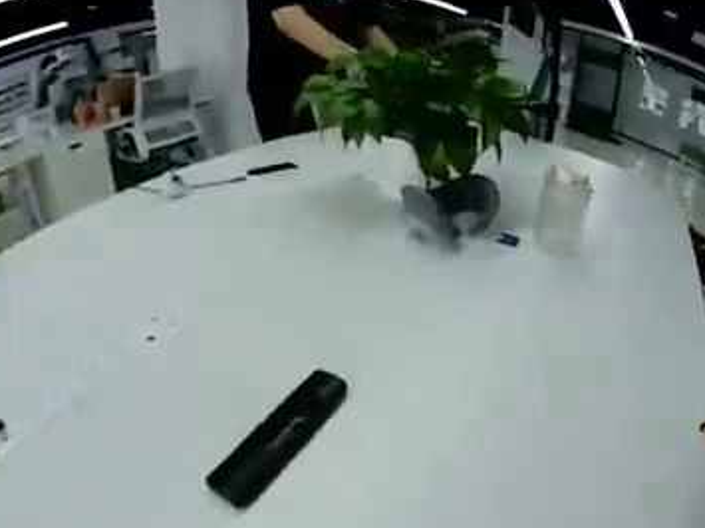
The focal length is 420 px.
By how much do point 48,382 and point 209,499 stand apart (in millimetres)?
255

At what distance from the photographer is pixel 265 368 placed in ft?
1.289

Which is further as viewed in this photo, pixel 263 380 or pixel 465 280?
pixel 465 280

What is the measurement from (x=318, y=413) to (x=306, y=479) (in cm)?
6.0

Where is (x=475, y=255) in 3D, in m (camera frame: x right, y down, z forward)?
(0.181, -0.018, 0.605)

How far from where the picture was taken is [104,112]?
2175 millimetres

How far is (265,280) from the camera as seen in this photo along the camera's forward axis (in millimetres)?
528

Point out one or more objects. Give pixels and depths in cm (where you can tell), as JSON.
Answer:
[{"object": "white round table", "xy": [533, 384], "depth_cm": 38.2}, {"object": "clear cup", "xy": [563, 207]}, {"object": "potted green plant", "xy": [423, 98], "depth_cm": 60.7}, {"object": "black remote control", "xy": [277, 439], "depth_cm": 30.5}]

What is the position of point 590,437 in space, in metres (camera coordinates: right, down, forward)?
(0.228, 0.147, 0.323)

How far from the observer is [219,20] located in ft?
7.832

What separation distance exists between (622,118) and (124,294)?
24.636 feet

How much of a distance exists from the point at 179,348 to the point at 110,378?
0.083 metres

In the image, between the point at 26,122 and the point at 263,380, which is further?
the point at 26,122

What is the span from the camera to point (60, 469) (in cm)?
26.9

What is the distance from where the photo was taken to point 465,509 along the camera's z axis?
0.872ft

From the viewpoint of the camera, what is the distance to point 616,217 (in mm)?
833

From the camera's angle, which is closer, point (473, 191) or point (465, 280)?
point (465, 280)

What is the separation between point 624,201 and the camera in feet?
3.110
